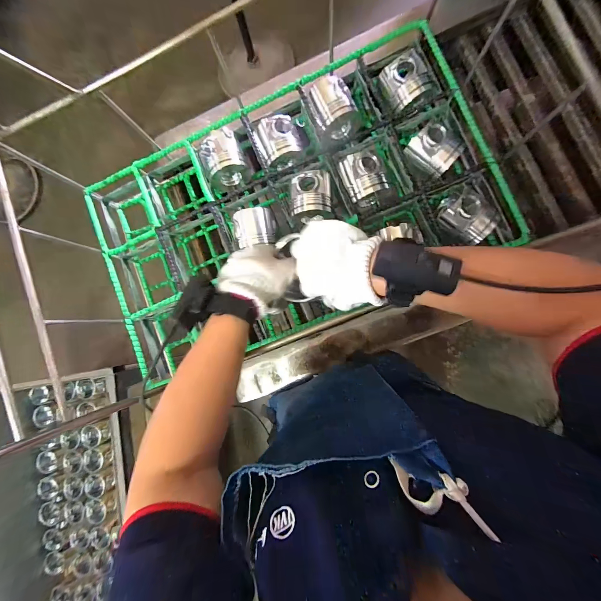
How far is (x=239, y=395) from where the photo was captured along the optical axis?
1.978 ft

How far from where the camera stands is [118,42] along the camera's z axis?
1512 mm

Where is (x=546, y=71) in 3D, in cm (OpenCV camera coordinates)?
(56.1, -52.2, 59.9)

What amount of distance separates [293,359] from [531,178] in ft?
2.151

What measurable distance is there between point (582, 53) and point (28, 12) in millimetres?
2305

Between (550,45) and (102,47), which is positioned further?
(102,47)

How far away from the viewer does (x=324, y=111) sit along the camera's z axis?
0.543 m

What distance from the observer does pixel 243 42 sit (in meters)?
1.309

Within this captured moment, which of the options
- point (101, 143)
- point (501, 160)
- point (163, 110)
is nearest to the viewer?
point (501, 160)

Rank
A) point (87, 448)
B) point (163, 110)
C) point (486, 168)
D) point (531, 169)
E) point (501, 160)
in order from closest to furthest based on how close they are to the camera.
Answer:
point (486, 168), point (531, 169), point (501, 160), point (87, 448), point (163, 110)

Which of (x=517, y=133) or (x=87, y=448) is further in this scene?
(x=87, y=448)

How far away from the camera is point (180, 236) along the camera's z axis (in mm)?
660

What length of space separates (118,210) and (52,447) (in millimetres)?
1182

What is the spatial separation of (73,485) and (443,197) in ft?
5.907

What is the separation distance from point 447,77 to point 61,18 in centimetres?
205.6

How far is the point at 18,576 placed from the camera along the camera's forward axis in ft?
3.435

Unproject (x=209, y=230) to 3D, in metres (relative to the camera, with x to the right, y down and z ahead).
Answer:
(-0.224, -0.172, 0.650)

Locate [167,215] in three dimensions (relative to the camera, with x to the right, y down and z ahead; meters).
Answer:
(-0.330, -0.210, 0.651)

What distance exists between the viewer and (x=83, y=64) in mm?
1522

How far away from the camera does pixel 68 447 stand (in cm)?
114.6

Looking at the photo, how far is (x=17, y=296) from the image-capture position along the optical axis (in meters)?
1.348

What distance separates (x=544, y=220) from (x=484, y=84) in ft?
1.148

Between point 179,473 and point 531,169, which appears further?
point 531,169
